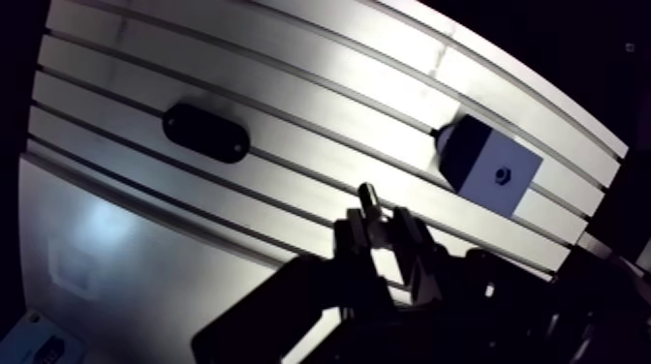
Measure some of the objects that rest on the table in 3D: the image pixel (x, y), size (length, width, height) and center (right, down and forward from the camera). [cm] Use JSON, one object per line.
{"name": "black oval plate", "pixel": [220, 138], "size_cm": [10.2, 4.2, 2.5], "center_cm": [-13.0, -5.4, 38.6]}

